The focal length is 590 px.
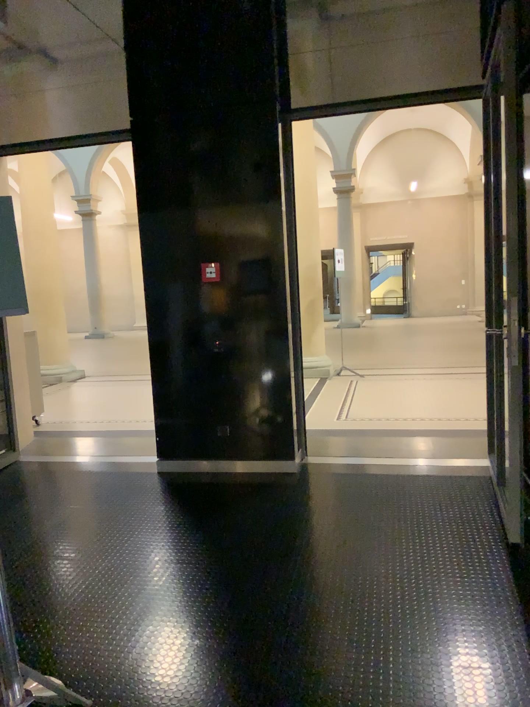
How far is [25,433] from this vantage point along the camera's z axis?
4609 millimetres

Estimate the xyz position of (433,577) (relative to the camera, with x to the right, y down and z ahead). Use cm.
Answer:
(79, 108, 273)

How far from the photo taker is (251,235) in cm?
408

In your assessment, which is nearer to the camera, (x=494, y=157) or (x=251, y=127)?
(x=494, y=157)

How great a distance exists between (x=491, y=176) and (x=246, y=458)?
2.63 metres

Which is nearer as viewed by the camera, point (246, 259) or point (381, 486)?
point (381, 486)

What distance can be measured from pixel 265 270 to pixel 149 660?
256 centimetres

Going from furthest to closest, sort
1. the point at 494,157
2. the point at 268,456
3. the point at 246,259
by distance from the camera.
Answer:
the point at 268,456, the point at 246,259, the point at 494,157

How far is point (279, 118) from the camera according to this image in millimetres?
3967

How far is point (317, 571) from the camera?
2.85 m

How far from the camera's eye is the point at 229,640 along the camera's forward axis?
240 centimetres

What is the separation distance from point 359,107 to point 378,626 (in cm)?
333

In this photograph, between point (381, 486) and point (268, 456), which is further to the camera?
point (268, 456)

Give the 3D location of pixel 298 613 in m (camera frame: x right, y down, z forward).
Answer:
(0.15, 1.16, 2.54)

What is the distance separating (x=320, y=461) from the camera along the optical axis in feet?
15.5

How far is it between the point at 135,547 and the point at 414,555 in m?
1.49

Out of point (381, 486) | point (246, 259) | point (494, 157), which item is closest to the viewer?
point (494, 157)

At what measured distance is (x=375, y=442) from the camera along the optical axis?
15.9 ft

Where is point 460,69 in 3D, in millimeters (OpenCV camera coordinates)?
(1382, -1938, 4105)

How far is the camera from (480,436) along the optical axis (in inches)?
182

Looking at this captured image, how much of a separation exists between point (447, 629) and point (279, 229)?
8.64 ft

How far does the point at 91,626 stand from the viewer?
2.55 metres

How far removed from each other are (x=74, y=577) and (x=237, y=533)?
887mm
